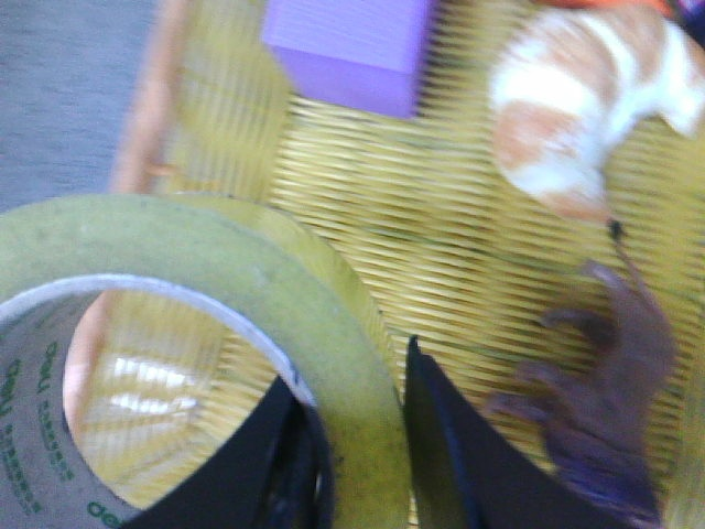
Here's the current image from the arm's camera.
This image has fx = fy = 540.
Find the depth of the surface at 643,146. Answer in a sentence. The camera is separated from the surface at 643,146 by 10.4 in.
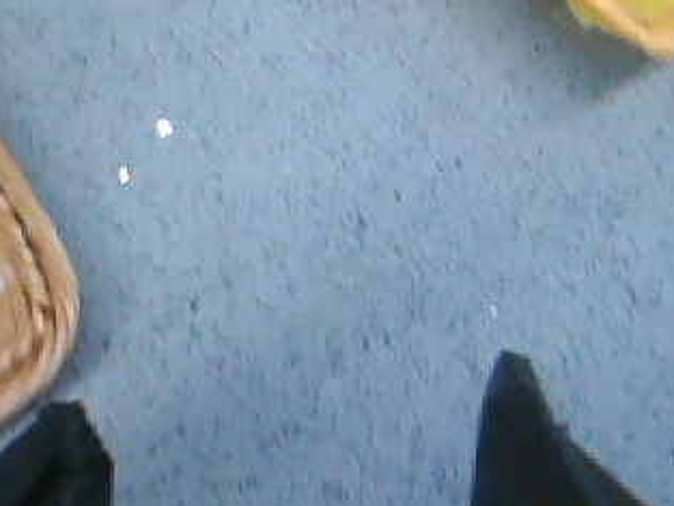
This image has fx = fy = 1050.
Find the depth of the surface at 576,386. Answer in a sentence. The camera is separated from the surface at 576,386 by 14.4 in.
